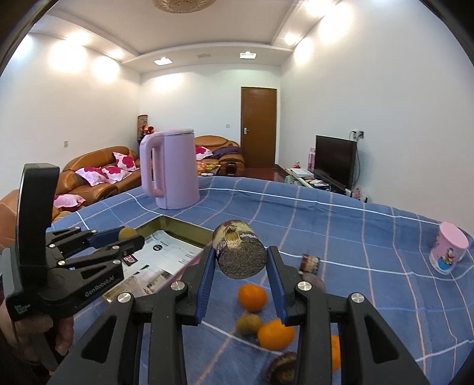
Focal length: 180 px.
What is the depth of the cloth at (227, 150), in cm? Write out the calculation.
Real size ≈ 60.3 cm
Edge pixels: (211, 154), (240, 148)
Size in the image = √((240 - 211)² + (154 - 148)²) = 30 px
Distance = focal length · real size / size in the image = 180 · 60.3 / 30 = 361.8 cm
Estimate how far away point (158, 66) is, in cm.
317.5
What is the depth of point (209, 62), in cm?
333.6
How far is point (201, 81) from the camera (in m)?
3.572
